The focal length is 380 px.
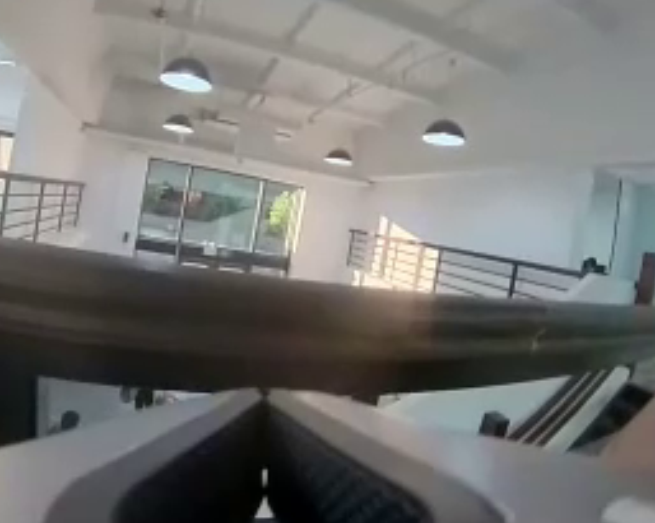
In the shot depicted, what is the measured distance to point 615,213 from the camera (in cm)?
500.7

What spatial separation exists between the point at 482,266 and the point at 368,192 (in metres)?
2.658

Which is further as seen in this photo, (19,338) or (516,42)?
(516,42)

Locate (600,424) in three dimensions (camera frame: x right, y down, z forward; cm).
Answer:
(234.6, 142.5, 297.3)

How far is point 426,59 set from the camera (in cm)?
470.9

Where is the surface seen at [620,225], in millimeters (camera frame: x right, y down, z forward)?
(4183, -401, 4954)

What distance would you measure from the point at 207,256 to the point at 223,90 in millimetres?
2919

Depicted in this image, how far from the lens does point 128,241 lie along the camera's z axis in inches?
237.45

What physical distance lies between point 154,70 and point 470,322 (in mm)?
6611

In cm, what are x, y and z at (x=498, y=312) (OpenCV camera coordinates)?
(15.3, 4.7, 34.2)

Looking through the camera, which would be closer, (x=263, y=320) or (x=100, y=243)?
(x=263, y=320)

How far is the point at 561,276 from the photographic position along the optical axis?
424.9 cm

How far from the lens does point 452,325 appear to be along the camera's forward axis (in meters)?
0.313

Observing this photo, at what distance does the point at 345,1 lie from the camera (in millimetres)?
3536

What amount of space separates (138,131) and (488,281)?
19.030 feet

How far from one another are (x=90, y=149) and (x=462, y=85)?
239.96 inches

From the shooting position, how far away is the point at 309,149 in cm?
673.0

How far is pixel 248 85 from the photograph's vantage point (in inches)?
225.87

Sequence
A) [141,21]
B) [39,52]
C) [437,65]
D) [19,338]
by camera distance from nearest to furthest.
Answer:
[19,338], [39,52], [141,21], [437,65]

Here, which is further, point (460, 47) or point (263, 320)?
point (460, 47)

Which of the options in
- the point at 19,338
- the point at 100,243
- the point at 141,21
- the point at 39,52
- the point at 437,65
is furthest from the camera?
the point at 100,243

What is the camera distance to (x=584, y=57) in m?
3.671

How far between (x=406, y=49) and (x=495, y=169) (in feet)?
6.461
